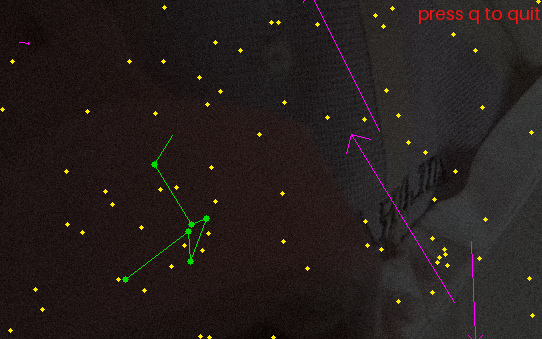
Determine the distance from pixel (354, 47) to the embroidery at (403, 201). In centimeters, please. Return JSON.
{"estimate_cm": 4.9}
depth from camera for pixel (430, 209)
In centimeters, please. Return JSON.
{"estimate_cm": 13.9}
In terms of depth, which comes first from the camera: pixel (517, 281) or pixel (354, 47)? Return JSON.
{"estimate": "pixel (354, 47)"}
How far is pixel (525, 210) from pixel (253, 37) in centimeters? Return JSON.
{"estimate_cm": 11.2}
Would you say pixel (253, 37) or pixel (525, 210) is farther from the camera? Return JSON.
{"estimate": "pixel (525, 210)"}
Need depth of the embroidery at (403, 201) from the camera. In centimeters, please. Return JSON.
{"estimate_cm": 13.2}
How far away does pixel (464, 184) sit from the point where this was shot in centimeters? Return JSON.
{"estimate_cm": 14.1}
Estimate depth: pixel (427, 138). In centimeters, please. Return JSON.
{"estimate_cm": 13.6}
